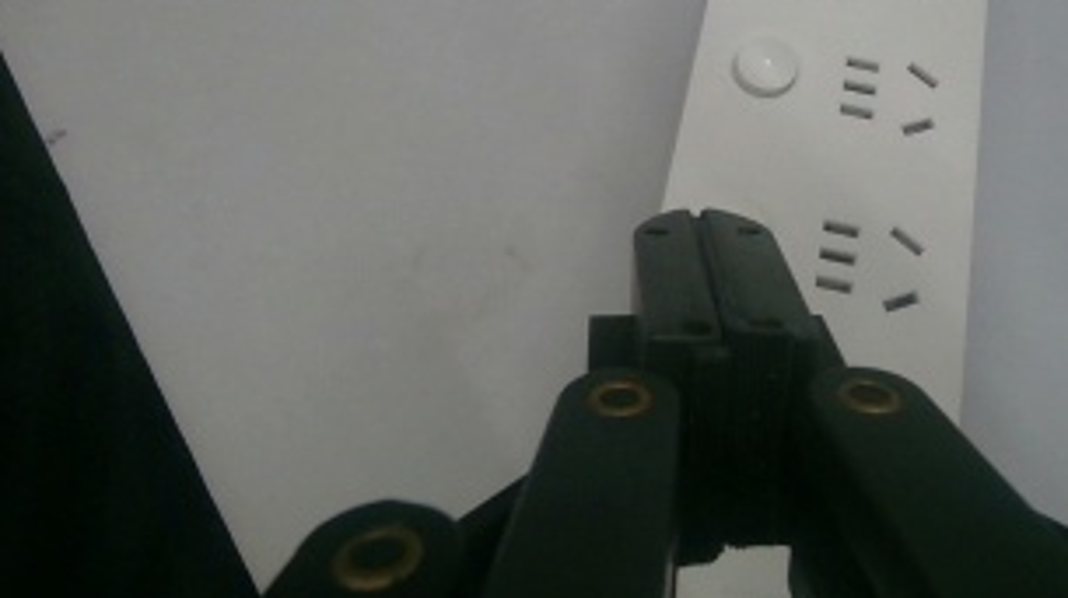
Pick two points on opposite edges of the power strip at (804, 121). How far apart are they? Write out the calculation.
Actual size ~ 6.6 cm
Edge pixels: (682, 113), (976, 134)
Apparent size = sqrt((976 - 682)**2 + (134 - 113)**2) = 295 px
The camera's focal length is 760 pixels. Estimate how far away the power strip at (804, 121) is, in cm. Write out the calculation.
Depth = focal length * actual size / apparent size = 760 * 6.6 / 295 = 17.0 cm
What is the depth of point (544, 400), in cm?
18.0
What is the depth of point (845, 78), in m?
0.175
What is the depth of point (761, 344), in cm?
7.8
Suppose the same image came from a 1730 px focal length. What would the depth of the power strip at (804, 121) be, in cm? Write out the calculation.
Depth = focal length * actual size / apparent size = 1730 * 6.6 / 295 = 38.7 cm
